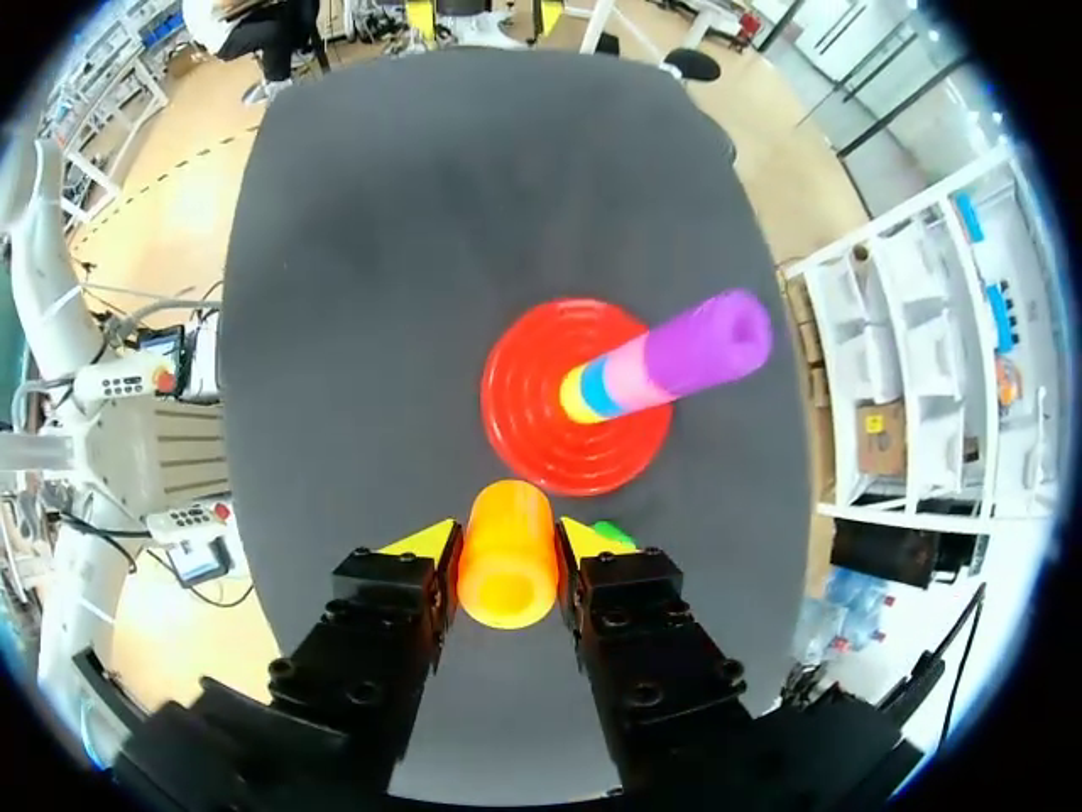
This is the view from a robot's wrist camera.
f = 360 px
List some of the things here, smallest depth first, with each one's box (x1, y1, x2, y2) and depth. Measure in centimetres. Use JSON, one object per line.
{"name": "red plate", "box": [480, 299, 671, 496], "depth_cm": 28.5}
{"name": "cardboard box", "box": [810, 367, 830, 408], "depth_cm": 116.4}
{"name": "cardboard box", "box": [798, 323, 823, 365], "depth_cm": 118.2}
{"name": "cardboard box", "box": [786, 277, 815, 325], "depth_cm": 120.8}

